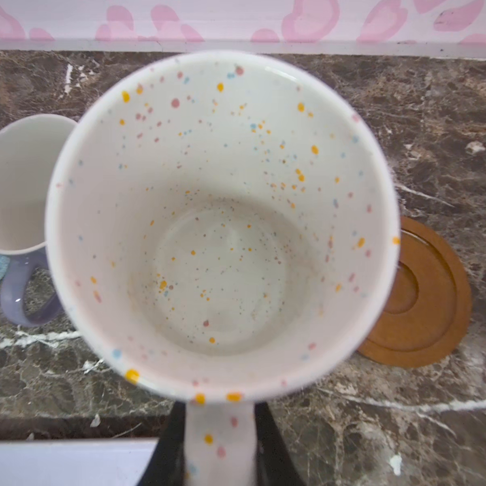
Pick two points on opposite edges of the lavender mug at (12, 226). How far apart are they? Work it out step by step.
Real size: about 11.6 cm
Edge pixels: (6, 316), (21, 119)
Size in the image = sqrt((21 - 6)^2 + (316 - 119)^2) = 198 px
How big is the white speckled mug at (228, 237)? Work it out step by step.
Real size: about 8.7 cm
Edge pixels: (117, 84), (327, 372)
Size in the image = sqrt((327 - 117)^2 + (372 - 84)^2) = 356 px
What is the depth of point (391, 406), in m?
0.196
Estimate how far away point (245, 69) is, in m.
0.081
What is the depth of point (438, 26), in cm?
29.0
